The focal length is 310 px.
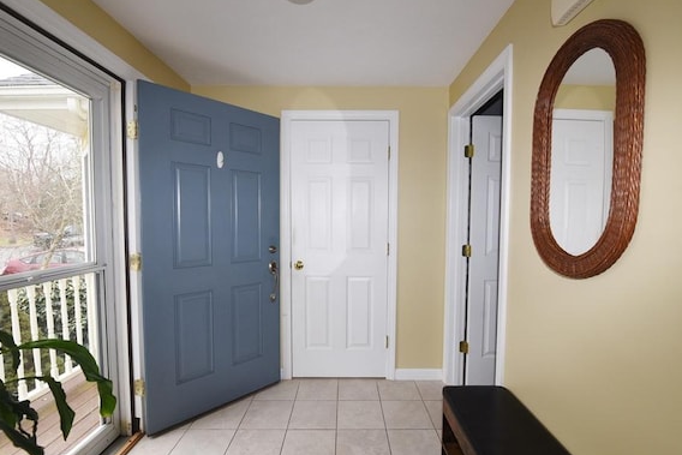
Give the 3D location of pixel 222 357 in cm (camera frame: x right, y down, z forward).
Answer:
(-81, 89, 212)

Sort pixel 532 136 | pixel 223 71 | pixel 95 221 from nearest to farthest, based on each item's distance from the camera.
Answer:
pixel 532 136
pixel 95 221
pixel 223 71

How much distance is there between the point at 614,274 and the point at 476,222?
1.42 metres

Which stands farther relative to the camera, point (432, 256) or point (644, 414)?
point (432, 256)

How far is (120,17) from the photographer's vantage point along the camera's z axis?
1.67 meters

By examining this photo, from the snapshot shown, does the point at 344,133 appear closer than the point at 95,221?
No

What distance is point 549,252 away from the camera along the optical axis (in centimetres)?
116

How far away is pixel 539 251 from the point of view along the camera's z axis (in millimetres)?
1220

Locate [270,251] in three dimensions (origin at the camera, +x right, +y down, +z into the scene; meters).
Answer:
(-0.53, 0.18, 2.36)

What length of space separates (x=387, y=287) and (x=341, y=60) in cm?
168

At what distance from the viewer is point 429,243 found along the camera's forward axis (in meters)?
2.49

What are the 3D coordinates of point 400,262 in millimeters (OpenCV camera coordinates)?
(479, 283, 2496)

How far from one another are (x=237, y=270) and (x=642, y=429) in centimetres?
206

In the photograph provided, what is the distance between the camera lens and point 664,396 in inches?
28.5

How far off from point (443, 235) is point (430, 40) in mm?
1360

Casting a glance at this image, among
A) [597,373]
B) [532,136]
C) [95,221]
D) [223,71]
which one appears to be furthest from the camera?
[223,71]

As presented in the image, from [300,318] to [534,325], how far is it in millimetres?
1721

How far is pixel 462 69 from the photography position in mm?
2151

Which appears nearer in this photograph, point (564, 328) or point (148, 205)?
point (564, 328)

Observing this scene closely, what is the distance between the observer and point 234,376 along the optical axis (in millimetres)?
2182

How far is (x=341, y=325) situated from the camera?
2.52m

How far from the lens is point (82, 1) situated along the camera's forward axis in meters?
1.48

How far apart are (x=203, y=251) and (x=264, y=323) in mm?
733
